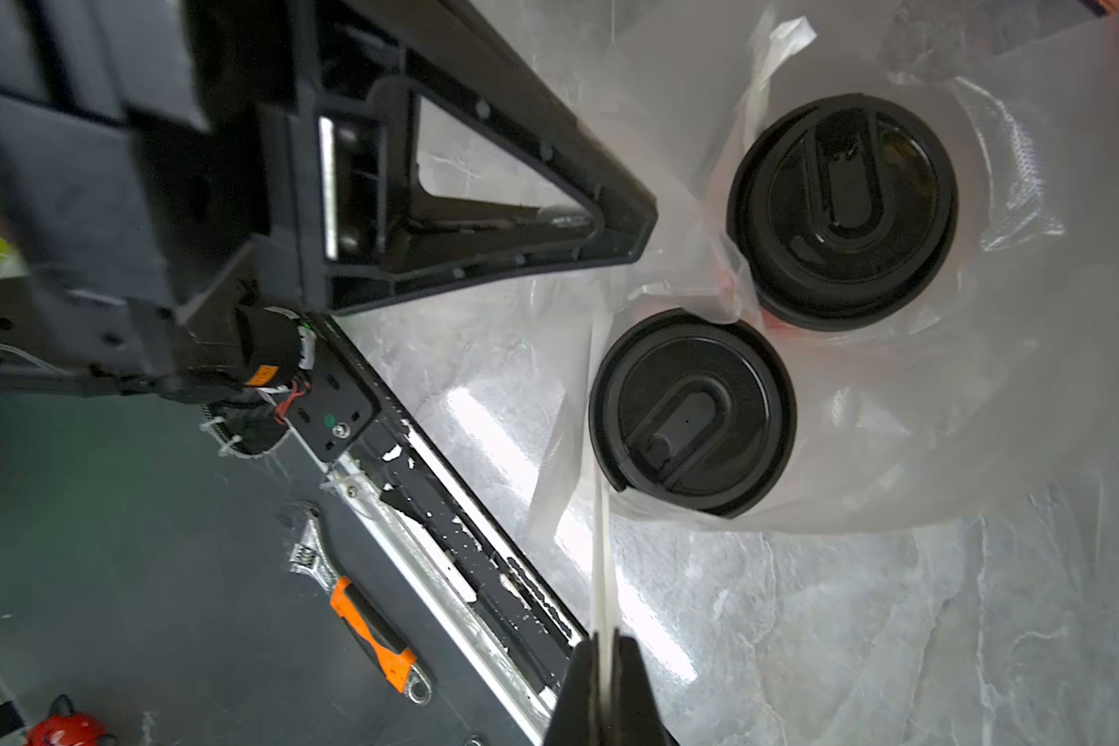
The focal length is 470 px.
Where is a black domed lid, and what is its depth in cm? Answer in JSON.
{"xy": [841, 209], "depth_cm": 18.8}
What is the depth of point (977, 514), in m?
0.342
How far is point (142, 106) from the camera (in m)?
0.061
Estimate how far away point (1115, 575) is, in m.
0.327
